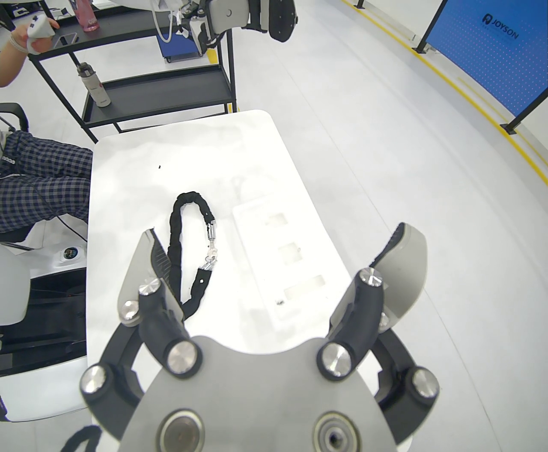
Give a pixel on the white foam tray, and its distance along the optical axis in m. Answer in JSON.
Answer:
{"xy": [257, 266], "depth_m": 0.468}

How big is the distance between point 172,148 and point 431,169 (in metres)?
1.691

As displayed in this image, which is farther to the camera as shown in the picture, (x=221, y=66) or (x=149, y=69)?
(x=149, y=69)

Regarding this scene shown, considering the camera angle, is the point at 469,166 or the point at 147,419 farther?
the point at 469,166

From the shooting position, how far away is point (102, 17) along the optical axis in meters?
0.834

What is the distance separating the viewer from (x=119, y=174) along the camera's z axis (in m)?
0.589

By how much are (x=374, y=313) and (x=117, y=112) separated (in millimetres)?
1333

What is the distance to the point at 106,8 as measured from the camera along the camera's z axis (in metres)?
0.823

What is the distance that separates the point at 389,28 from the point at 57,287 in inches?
159.22

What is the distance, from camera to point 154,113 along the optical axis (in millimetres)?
1006

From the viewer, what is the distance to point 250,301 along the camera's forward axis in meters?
0.467

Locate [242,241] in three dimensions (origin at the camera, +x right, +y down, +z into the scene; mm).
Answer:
(-67, 60, 527)

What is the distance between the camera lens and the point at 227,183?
599 millimetres

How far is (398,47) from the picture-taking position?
7.411 ft

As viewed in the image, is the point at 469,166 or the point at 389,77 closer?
the point at 469,166

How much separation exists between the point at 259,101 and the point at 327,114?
55.1 cm

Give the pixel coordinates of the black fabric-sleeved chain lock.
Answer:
(182, 223)

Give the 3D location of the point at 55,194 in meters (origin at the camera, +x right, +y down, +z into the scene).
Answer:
(-0.683, -0.077, 0.622)

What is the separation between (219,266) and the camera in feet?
1.632
